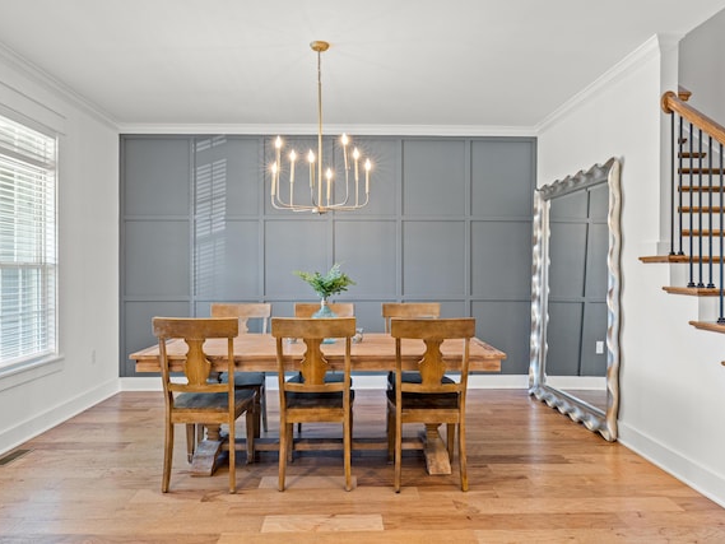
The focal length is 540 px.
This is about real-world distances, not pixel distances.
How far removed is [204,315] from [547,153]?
363 cm

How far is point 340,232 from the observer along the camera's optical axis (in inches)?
207

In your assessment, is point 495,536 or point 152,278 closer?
point 495,536

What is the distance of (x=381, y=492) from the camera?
2.80 metres

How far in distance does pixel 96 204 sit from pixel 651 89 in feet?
14.4

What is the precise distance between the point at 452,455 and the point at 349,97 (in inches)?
111

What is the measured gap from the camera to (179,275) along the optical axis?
518cm

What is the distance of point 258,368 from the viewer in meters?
2.84

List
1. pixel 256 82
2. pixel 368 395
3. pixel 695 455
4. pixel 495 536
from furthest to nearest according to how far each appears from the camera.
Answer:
pixel 368 395
pixel 256 82
pixel 695 455
pixel 495 536

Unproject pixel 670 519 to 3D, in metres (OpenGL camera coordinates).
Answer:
(1.45, -1.16, -2.52)

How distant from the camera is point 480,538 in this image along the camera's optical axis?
92.4 inches

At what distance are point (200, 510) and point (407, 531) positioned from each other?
3.31ft

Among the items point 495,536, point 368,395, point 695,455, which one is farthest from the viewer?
point 368,395

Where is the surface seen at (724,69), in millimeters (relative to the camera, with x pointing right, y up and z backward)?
(2603, 1458, -3865)

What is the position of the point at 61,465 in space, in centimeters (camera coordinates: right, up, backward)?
(-179, -115, -318)

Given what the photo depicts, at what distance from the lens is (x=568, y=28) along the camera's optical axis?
3.12 m

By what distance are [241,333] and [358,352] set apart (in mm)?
1202

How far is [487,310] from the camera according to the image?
5.27 m

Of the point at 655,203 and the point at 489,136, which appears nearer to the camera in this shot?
the point at 655,203

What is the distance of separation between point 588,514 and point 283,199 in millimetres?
3713

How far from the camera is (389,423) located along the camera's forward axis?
330cm

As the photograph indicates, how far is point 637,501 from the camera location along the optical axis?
271 centimetres
